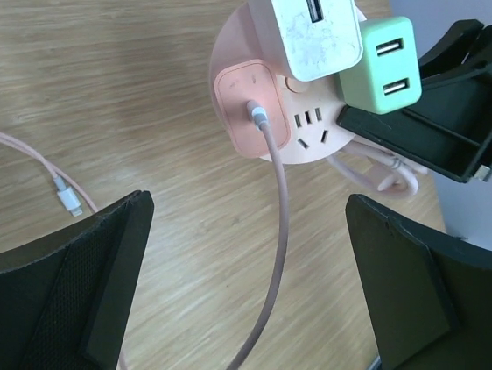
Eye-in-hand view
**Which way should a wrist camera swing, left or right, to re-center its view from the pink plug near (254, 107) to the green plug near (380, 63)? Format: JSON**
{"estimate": "right"}

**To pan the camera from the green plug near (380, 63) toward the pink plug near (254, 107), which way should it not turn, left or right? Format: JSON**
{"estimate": "right"}

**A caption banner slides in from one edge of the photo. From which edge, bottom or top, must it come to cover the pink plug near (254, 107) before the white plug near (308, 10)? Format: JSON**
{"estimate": "bottom"}

